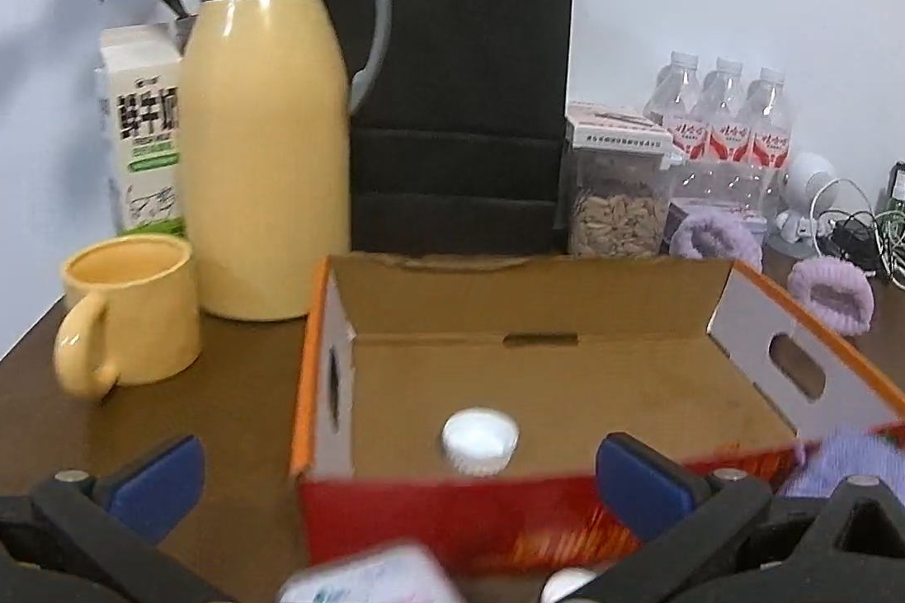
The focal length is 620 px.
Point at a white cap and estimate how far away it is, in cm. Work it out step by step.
Position in the image: (480, 438)
Edges: (440, 439), (517, 444)
Apparent size = sqrt((517 - 440)**2 + (444 - 439)**2) = 77 px
Actual size ~ 4.2 cm
Depth = focal length * actual size / apparent size = 620 * 4.2 / 77 = 33.8 cm
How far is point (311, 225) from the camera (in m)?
0.468
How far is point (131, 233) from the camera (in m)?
0.535
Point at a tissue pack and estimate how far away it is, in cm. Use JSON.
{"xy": [373, 578], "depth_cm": 20.6}
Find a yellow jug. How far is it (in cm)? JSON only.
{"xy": [266, 133], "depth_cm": 42.5}
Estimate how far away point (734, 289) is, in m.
0.439
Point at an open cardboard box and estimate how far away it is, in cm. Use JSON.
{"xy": [810, 372], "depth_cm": 34.3}
